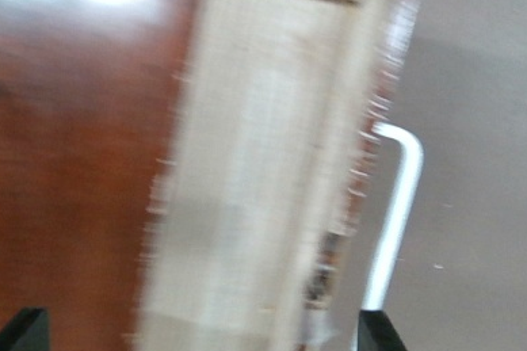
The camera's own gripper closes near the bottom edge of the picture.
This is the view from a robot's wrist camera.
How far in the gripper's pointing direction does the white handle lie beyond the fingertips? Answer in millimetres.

294 millimetres along the approach axis.

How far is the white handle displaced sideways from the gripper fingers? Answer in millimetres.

Close to 153 millimetres to the right.

